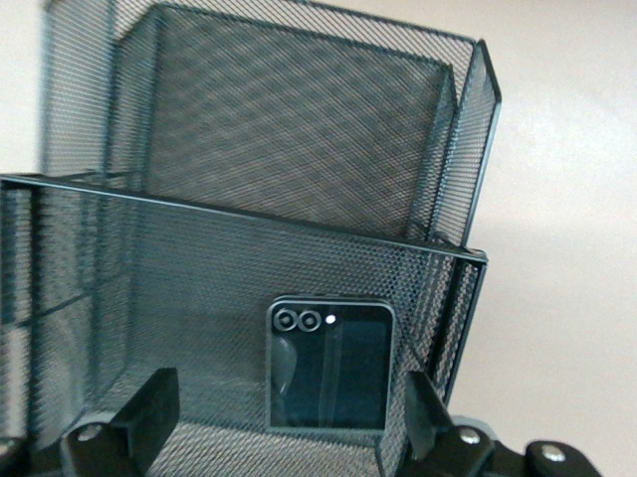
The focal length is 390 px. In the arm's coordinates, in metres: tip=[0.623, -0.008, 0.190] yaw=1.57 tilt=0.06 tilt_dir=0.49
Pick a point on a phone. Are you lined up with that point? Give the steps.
Phone: at (330, 343)
Spot straight below the gripper: (298, 329)
Offset right in the image ≈ 0.019 m
Offset up in the image ≈ -0.009 m
Image right, in the arm's axes = (cos(yaw), sin(yaw)) = (cos(1.57), sin(1.57)) = (0.001, 1.000)
Image up, in the arm's axes = (-sin(yaw), cos(yaw)) = (-1.000, 0.001)
Move = offset right · image right + offset up · image up = 0.019 · (0.001, 1.000) + (-0.009) · (-1.000, 0.001) = (0.009, 0.019) m
New position = tip + move = (0.623, -0.008) + (0.009, 0.019) = (0.632, 0.011) m
Distance to move = √(0.009² + 0.019²) = 0.021 m
Lined up (within 0.02 m)? 0.021 ≥ 0.02, so no
